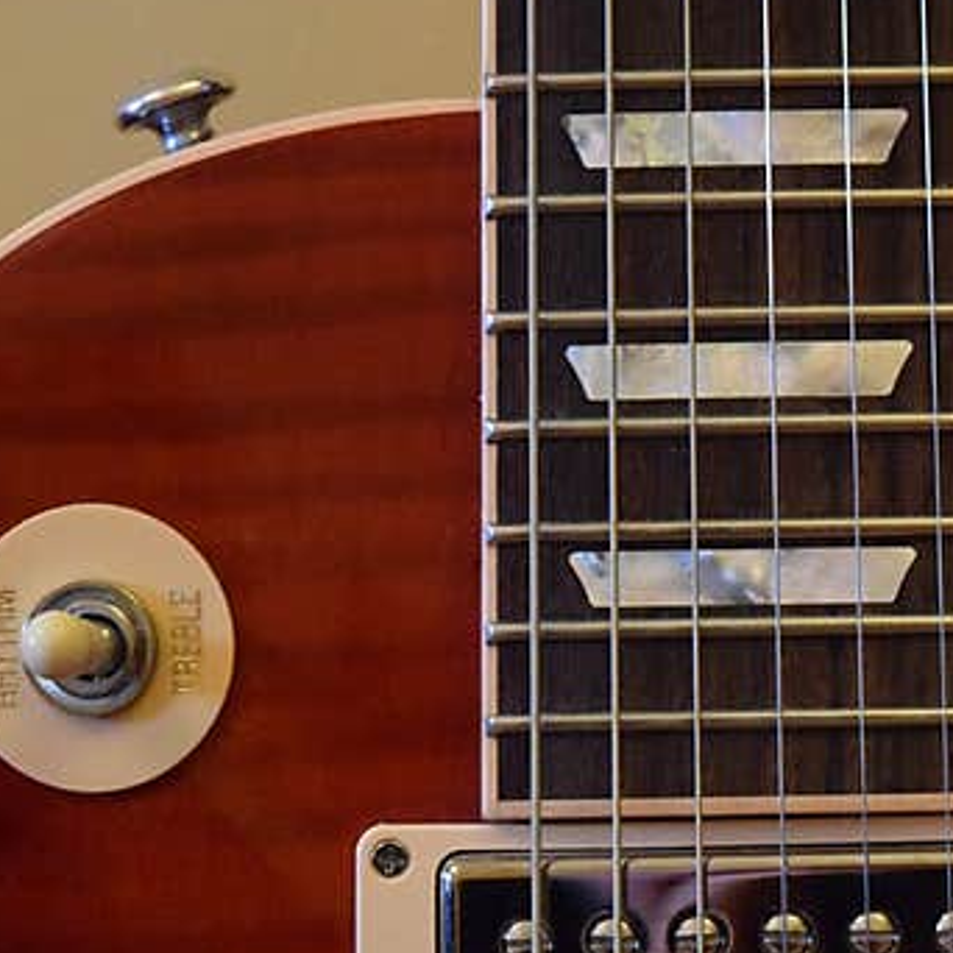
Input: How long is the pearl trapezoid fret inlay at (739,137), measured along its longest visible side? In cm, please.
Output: Approximately 3.8 centimetres.
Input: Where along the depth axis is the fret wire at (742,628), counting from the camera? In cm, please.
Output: Approximately 38.4 centimetres.
